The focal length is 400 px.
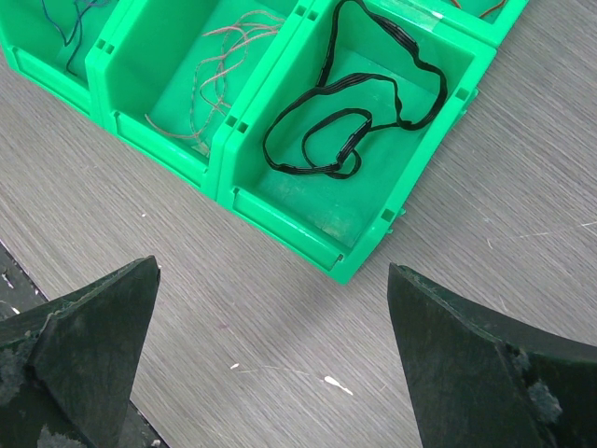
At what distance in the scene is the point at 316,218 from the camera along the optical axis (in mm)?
339

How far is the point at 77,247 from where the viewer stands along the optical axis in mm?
375

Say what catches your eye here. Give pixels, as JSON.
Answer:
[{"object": "black cable", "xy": [302, 104]}]

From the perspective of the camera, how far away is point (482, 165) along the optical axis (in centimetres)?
33.0

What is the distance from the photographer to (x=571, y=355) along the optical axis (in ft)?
0.23

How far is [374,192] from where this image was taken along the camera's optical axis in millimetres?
334

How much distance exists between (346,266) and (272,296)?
0.285 feet

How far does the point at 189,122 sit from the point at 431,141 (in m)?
0.21

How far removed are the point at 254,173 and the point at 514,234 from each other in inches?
8.31

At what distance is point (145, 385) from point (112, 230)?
147 mm

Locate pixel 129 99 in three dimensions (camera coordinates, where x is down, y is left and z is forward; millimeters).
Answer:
(-104, 142, 330)

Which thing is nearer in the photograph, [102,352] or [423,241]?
[102,352]

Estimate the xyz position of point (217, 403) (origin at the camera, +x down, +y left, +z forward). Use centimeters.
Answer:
(15.7, 7.1, 34.9)

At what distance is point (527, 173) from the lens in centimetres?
32.5

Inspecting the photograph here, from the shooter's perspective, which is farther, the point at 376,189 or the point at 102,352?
the point at 376,189

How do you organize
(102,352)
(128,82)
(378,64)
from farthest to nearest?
(378,64)
(128,82)
(102,352)

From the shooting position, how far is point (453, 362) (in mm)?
96

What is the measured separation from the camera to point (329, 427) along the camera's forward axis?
0.34m
